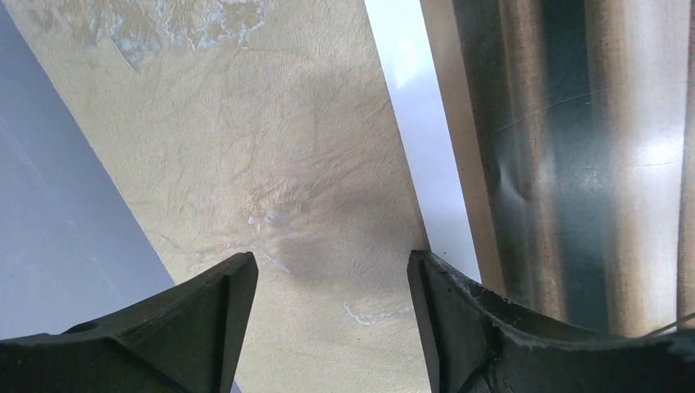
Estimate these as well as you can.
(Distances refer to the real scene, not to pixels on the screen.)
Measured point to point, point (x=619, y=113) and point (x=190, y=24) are 157 mm apart.
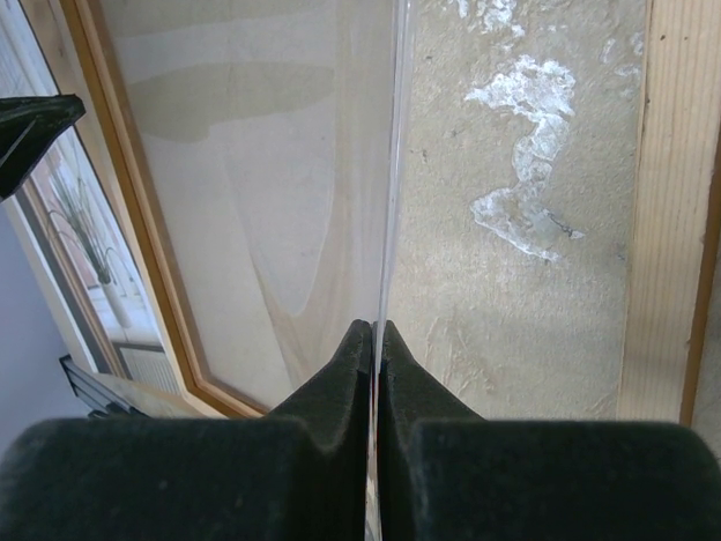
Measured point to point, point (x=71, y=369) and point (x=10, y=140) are 583 mm apart.
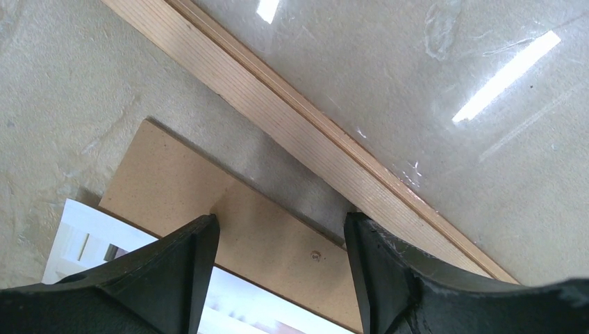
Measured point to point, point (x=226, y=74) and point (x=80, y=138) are 85 mm apart.
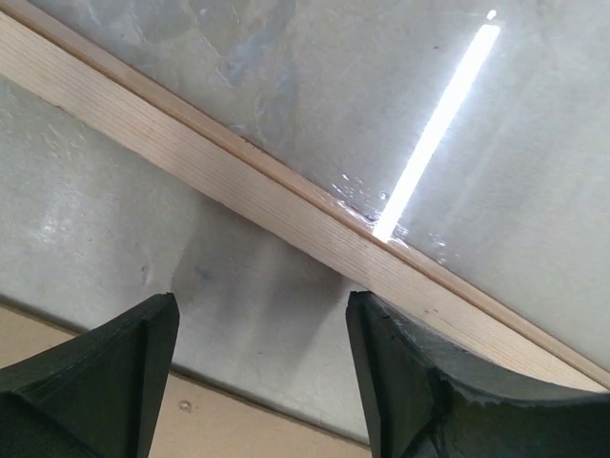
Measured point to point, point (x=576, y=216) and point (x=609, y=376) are 84 mm apart.
